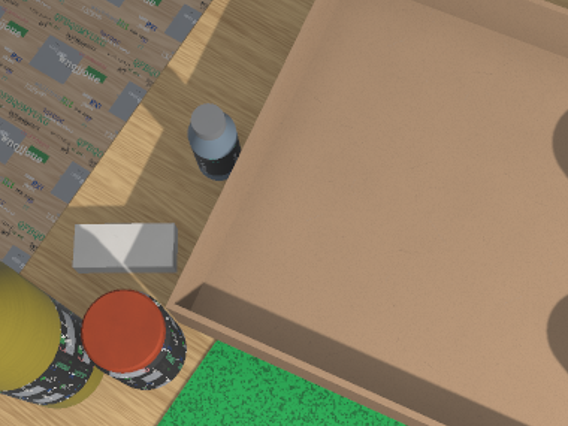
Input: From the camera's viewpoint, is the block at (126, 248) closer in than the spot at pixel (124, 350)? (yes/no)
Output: No.
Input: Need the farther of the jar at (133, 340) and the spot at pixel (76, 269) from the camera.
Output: The spot at pixel (76, 269).
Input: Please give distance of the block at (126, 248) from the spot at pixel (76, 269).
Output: 5.2 centimeters.
